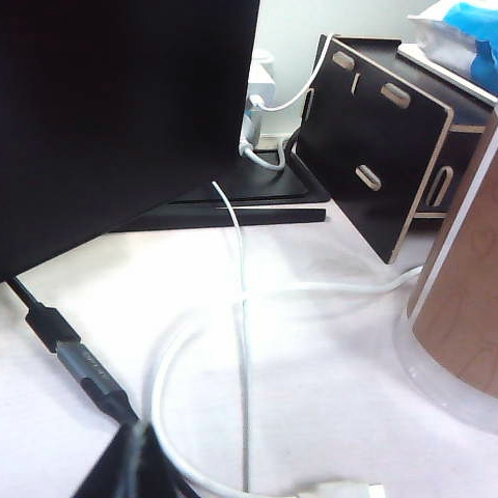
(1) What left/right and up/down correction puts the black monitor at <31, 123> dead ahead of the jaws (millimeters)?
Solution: 62 mm to the left, 26 mm up
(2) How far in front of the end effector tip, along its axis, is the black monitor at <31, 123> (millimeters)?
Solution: ~149 mm
